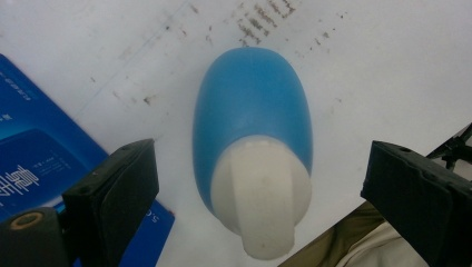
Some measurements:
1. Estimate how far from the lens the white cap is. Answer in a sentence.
It's 69 millimetres away.
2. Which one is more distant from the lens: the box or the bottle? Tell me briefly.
Farther: the box
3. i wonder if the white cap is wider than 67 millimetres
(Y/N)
N
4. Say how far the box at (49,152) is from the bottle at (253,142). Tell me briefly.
Looks like 206 millimetres.
